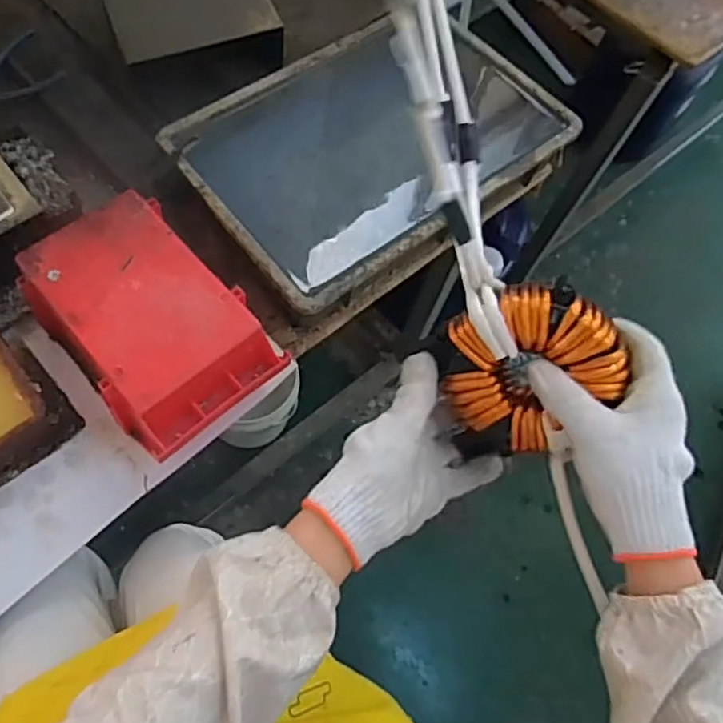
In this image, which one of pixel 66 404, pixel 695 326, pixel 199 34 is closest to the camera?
pixel 66 404

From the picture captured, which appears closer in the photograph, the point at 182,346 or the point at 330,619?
the point at 330,619

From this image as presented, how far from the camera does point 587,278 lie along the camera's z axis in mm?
1804

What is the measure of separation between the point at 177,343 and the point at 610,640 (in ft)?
1.27

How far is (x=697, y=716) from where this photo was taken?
38.1 centimetres

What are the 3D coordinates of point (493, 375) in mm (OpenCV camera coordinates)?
(90, 9, 468)

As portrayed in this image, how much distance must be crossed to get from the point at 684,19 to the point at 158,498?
1300mm

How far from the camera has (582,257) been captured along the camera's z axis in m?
1.82

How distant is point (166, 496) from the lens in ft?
4.44

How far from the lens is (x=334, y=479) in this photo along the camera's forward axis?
0.43m

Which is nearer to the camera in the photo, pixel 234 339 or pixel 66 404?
pixel 234 339

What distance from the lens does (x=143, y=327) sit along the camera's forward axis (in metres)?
0.55

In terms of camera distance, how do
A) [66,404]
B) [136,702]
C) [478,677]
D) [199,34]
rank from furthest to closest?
[478,677] → [199,34] → [66,404] → [136,702]

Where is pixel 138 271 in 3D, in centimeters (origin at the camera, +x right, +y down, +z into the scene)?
(-20.9, -8.4, 57.3)

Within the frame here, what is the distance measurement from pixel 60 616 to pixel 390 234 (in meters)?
0.50

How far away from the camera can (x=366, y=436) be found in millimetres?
442

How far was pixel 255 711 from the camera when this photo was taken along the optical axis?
0.38 meters

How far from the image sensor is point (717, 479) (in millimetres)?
1563

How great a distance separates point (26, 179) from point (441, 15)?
44.5 cm

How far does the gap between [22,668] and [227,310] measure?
37.7cm

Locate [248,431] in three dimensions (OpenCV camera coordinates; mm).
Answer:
(-239, 142, 1308)

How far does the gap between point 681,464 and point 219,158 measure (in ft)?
1.98

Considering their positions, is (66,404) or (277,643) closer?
(277,643)
